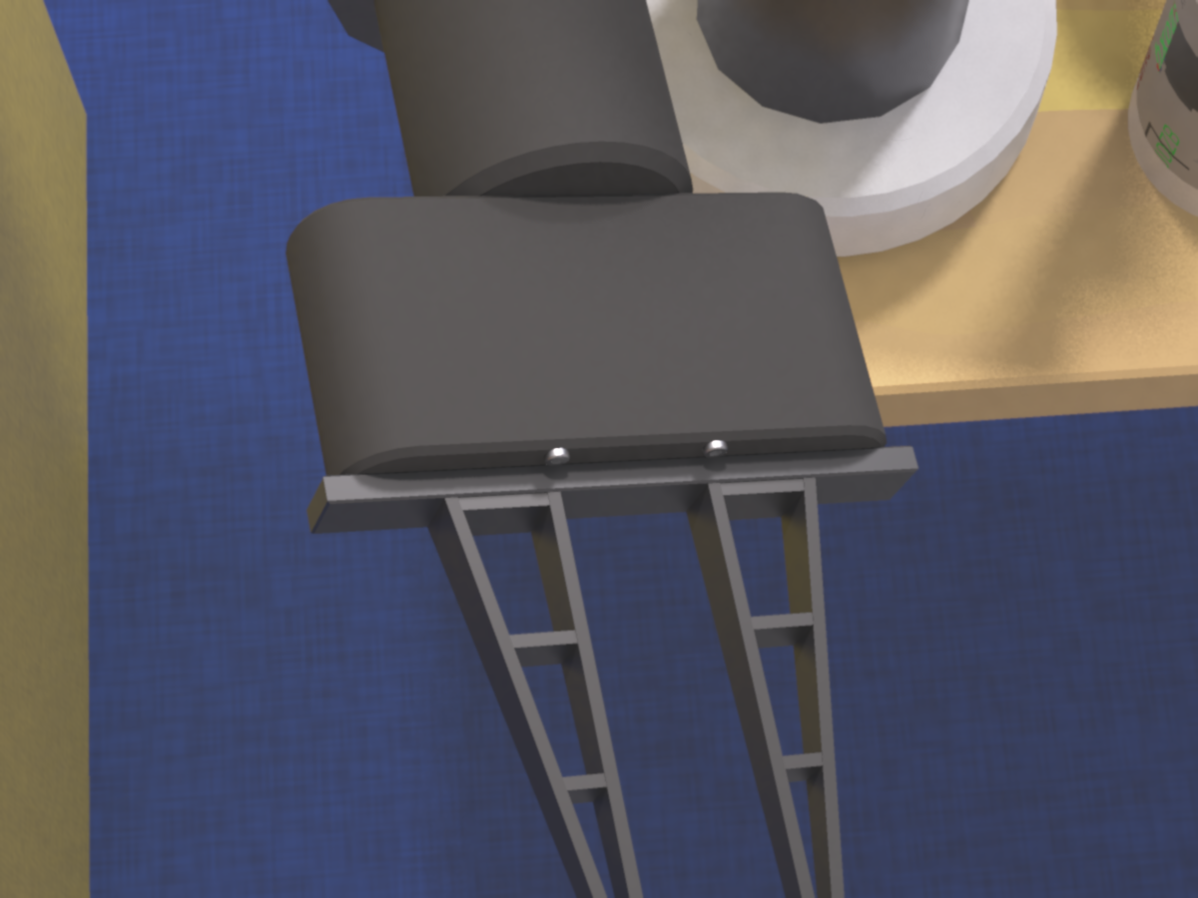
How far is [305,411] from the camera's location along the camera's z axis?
5.394 ft

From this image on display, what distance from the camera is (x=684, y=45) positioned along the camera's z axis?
0.798 metres

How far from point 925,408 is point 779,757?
0.295m

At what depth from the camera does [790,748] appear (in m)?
1.569

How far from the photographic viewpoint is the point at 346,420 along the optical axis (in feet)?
1.741

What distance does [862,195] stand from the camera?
781 millimetres

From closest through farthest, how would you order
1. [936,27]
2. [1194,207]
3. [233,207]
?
1. [936,27]
2. [1194,207]
3. [233,207]

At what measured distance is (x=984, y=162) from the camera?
78.8cm

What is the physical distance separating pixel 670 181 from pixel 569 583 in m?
0.092

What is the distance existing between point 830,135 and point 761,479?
252 mm

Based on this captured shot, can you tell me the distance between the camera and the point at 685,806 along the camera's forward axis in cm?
155.7

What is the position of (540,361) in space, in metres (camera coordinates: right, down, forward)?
(-0.012, -0.017, 0.543)

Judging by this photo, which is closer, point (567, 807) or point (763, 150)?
point (567, 807)

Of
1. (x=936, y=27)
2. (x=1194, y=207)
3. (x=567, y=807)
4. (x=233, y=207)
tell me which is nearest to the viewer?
(x=567, y=807)

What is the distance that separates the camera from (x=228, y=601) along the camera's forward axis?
5.255 ft

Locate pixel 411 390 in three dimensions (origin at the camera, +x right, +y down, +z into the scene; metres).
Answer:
(-0.036, -0.011, 0.531)

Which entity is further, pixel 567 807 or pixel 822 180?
pixel 822 180

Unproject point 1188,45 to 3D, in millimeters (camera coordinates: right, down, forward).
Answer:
(162, -111, 754)

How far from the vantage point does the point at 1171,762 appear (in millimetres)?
1565

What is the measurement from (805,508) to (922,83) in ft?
0.860

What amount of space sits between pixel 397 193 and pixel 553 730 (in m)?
0.356

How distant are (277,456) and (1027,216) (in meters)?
0.880
